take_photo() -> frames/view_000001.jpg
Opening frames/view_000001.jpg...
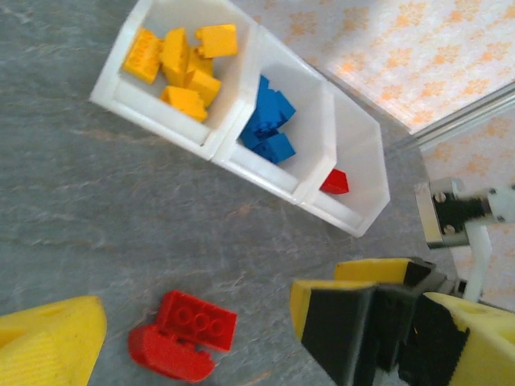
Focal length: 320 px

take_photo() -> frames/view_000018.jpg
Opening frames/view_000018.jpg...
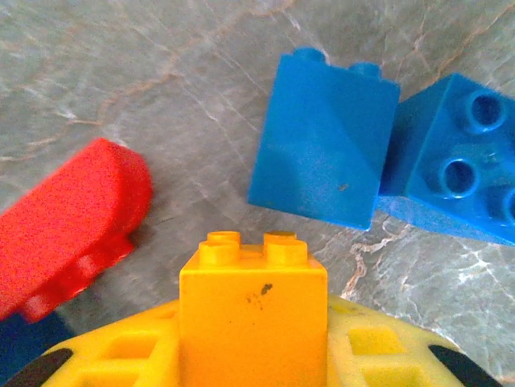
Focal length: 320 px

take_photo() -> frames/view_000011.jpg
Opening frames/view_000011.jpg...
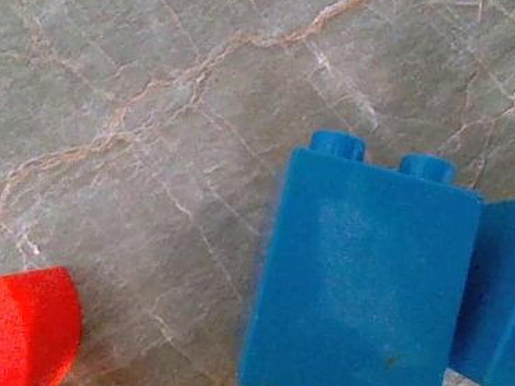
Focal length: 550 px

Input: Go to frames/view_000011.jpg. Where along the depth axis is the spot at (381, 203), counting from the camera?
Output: 3.3in.
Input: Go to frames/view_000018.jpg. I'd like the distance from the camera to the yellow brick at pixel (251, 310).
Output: 2.7in.
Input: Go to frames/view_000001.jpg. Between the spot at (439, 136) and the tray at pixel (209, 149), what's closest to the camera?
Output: The tray at pixel (209, 149).
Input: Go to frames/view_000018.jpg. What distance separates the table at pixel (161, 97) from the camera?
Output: 4.2in.
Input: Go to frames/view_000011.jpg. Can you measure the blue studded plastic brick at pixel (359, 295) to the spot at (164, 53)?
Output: 2.6in.
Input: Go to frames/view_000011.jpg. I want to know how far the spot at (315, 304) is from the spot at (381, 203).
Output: 0.7in.
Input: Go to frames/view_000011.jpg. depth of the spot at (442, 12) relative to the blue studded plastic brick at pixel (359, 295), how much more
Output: 1.5in.
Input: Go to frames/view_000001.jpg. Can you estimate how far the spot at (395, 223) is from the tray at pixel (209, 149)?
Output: 16.3in.
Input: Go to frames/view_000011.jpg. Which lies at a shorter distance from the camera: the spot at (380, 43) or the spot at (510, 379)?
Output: The spot at (510, 379).
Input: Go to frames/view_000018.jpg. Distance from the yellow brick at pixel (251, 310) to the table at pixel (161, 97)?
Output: 3.0in.
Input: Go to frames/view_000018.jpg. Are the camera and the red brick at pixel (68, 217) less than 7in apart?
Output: Yes.
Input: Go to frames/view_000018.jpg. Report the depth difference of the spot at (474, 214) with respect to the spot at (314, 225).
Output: -1.4in.
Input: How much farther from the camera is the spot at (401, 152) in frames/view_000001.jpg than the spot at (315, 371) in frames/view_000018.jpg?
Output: 25.8in.
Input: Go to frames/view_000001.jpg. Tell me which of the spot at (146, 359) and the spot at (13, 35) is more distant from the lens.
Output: The spot at (13, 35).
